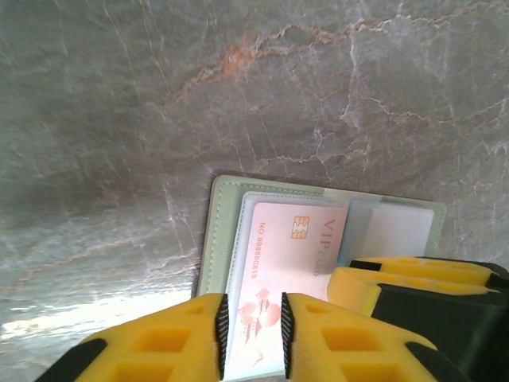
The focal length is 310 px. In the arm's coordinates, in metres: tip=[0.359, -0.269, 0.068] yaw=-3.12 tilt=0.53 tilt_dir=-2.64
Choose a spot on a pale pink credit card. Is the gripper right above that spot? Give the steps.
Pale pink credit card: at (294, 239)
Spot straight below the gripper: (201, 247)
Gap right in the image ≈ 0.046 m
Gap up in the image ≈ -0.003 m
Image right, in the arm's axes = (cos(yaw), sin(yaw)) = (cos(-3.12), sin(-3.12)) = (-1.000, -0.022)
Image up, in the arm's axes = (-sin(yaw), cos(yaw)) = (0.022, -1.000)
Move = gap right × image right + gap up × image up = 0.046 × (-1.000, -0.022) + (-0.003) × (0.022, -1.000) = (-0.046, 0.002) m
Goal = tip + move = (0.359, -0.269) + (-0.046, 0.002) = (0.313, -0.267) m
Distance to move = √((-0.046)² + 0.002²) = 0.046 m
Lined up (within 0.02 m)? 0.046 ≥ 0.02, so no
